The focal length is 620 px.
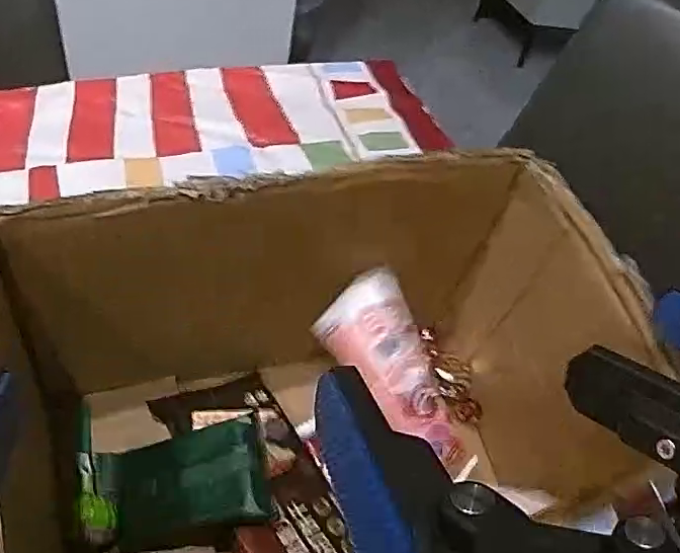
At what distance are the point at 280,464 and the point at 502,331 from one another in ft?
0.417

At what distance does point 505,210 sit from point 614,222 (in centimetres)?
48.4

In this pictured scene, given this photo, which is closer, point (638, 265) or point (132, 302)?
point (132, 302)

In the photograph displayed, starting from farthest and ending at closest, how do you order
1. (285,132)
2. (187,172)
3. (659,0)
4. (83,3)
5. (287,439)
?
(83,3)
(659,0)
(285,132)
(187,172)
(287,439)

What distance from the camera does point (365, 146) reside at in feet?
1.630

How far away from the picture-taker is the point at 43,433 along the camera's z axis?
240mm

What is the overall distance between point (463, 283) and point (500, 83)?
1.967 meters

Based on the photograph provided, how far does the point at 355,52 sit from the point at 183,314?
193.4 centimetres

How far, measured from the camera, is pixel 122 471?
0.889 feet

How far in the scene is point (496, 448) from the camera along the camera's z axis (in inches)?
12.83

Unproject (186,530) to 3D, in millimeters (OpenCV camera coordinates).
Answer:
(-60, 110, 246)

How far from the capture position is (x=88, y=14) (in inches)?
45.49

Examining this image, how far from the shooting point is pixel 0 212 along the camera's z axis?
18.4 cm

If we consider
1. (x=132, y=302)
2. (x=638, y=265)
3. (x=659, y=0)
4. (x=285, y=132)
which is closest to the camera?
(x=132, y=302)

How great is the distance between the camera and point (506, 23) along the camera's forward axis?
2.413 meters

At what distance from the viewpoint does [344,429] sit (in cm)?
10.8

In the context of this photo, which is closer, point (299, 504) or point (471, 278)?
point (299, 504)

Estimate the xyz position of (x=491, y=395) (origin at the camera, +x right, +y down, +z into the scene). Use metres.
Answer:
(0.084, 0.064, 0.328)

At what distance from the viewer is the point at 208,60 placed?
136.4 cm

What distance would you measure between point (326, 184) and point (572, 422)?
158 mm

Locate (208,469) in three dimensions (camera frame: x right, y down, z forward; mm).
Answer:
(-52, 82, 252)

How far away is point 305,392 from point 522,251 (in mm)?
136

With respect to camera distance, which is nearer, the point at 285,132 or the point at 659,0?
the point at 285,132
